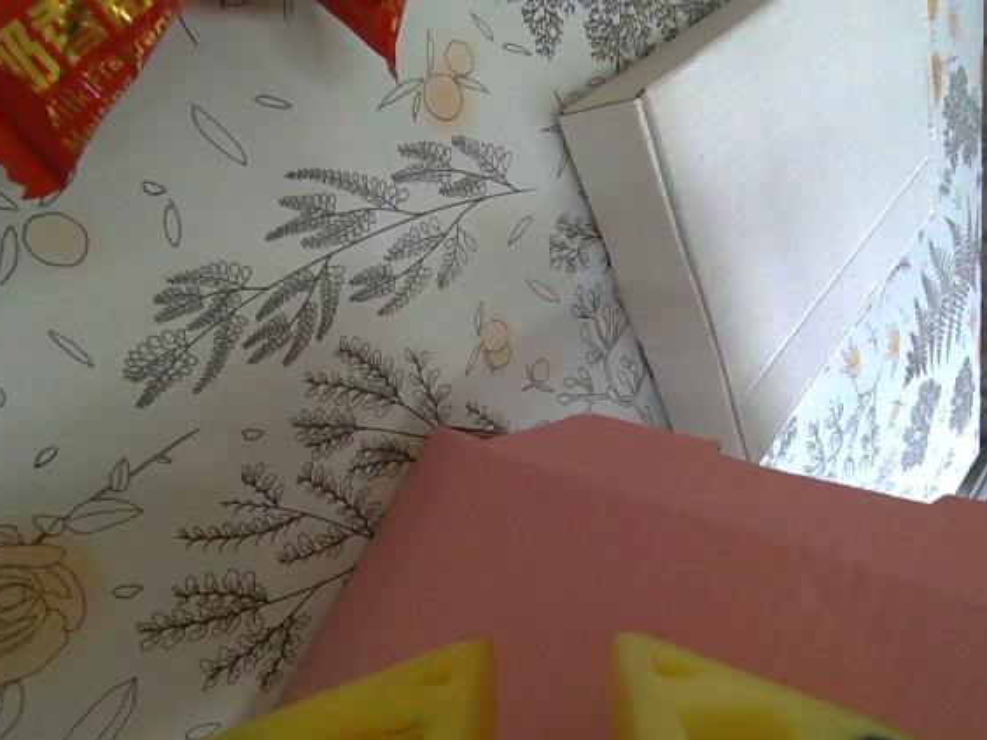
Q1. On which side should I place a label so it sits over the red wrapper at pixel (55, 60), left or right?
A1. left

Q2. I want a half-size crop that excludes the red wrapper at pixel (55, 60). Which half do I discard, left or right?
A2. left

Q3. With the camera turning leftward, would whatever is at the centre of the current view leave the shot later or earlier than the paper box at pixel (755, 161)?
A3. later

